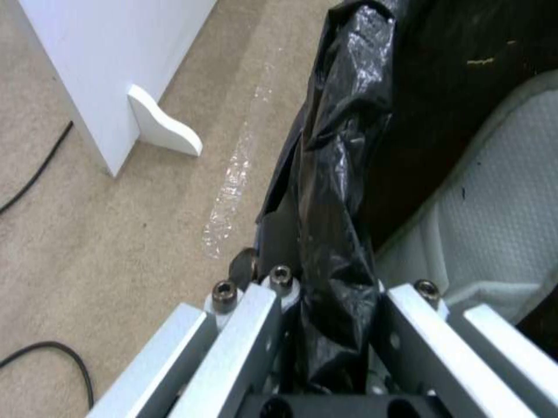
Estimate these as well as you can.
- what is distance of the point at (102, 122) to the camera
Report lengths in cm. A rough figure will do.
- Around 51 cm.
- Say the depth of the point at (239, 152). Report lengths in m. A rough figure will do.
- Around 0.65 m.
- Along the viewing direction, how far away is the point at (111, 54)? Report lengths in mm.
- Around 502 mm.
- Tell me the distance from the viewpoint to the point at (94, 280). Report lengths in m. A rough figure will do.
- Around 0.51 m.
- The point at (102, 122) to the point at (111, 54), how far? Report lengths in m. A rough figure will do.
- Around 0.09 m.
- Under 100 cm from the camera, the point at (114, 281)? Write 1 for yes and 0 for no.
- 1
